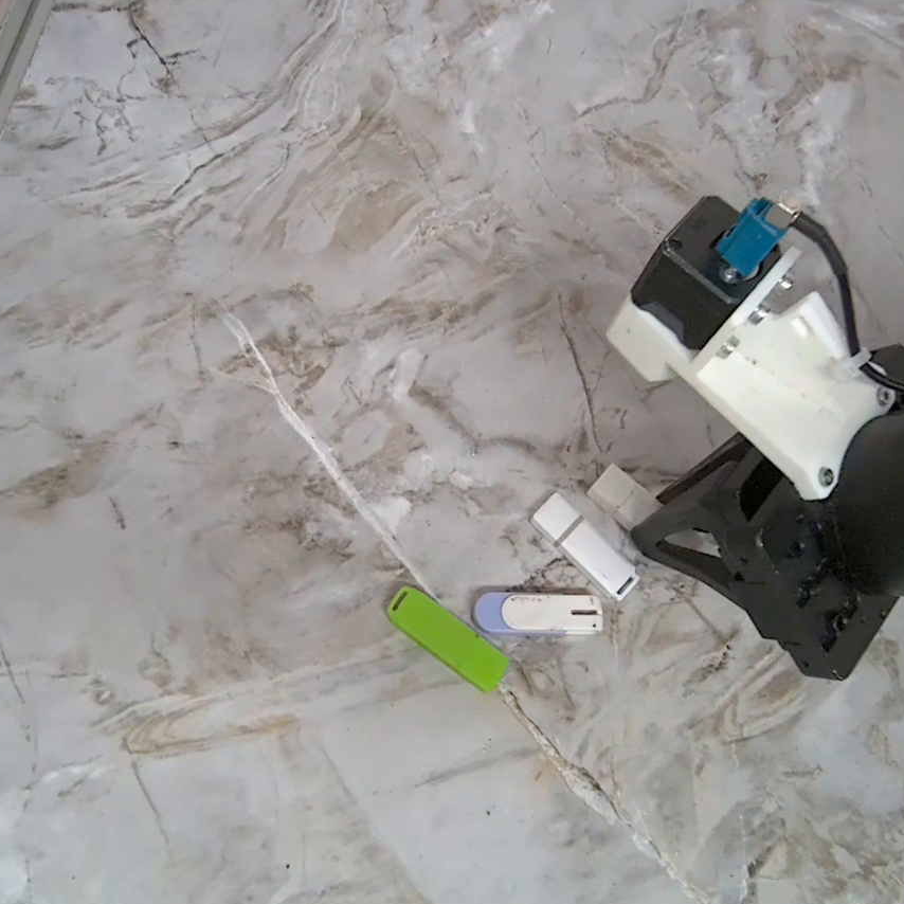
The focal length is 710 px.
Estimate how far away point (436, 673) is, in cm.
32.1
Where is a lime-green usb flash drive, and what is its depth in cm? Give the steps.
Position in the image: (418, 616)
Endpoints: (394, 597), (501, 678)
Size in the image = sqrt((501 - 394)^2 + (678 - 597)^2) = 134 px
True size: about 5.8 cm
Distance = focal length * true size / size in the image = 710 * 5.8 / 134 = 30.7 cm
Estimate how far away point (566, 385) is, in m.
0.365
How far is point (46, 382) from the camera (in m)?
0.355
